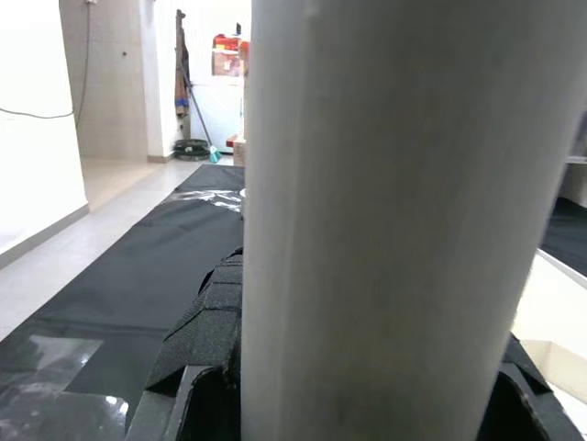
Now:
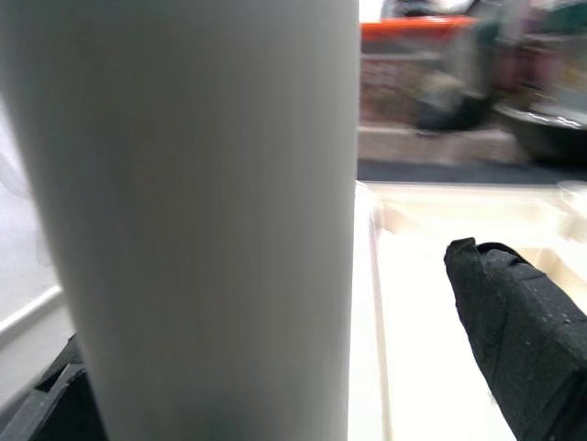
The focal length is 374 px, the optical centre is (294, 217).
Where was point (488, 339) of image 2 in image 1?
on the gripper
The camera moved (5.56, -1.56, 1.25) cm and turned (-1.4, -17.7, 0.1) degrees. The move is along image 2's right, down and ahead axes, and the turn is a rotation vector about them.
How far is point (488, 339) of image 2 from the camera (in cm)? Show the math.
Match in image 1: it moves with the camera, so can't triangulate
Depth by eye ≈ 7.8 cm
